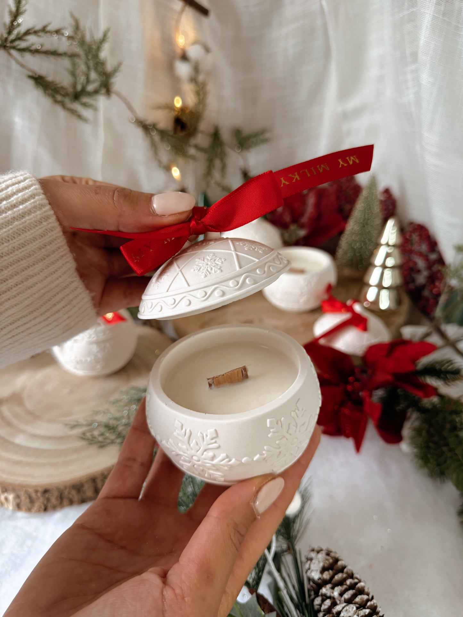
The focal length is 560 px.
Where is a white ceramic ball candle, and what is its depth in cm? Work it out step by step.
Pixel: (234, 408)
Edges: (147, 416), (319, 390)
Size in pixels = √((319 - 147)² + (416 - 390)²) = 174 px
Physical size ≈ 9.1 cm
Distance from the camera = focal length · physical size / size in pixels = 560 · 9.1 / 174 = 29.3 cm
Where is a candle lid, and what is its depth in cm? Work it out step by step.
Pixel: (210, 277)
Edges: (139, 305), (279, 253)
Size in pixels = √((279 - 139)² + (305 - 253)²) = 149 px
Physical size ≈ 7.2 cm
Distance from the camera = focal length · physical size / size in pixels = 560 · 7.2 / 149 = 27.1 cm
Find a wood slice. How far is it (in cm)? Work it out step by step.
Pixel: (281, 317)
Edges: (172, 322), (409, 306)
Size in pixels = √((409 - 172)² + (322 - 306)²) = 238 px
Physical size ≈ 22.7 cm
Distance from the camera = focal length · physical size / size in pixels = 560 · 22.7 / 238 = 53.4 cm
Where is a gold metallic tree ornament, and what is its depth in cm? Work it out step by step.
Pixel: (385, 271)
Edges: (378, 309), (394, 216)
Size in pixels = √((394 - 378)² + (309 - 216)²) = 94 px
Physical size ≈ 8.5 cm
Distance from the camera = focal length · physical size / size in pixels = 560 · 8.5 / 94 = 50.6 cm
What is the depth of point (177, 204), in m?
0.292
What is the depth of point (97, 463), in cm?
39.8
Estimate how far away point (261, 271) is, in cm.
27.1
